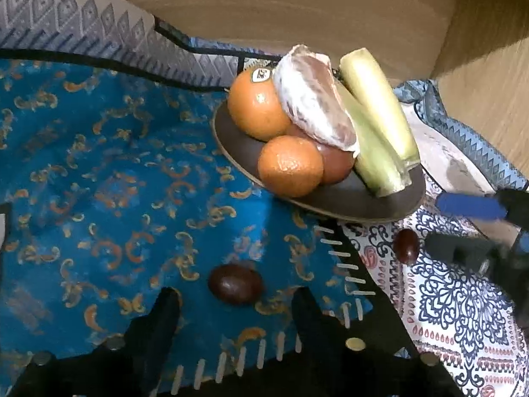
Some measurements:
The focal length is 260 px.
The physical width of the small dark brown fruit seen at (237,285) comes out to 2.7 cm.
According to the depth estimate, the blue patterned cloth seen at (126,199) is 15.7 cm from the camera.
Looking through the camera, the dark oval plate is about 17.1 cm away.
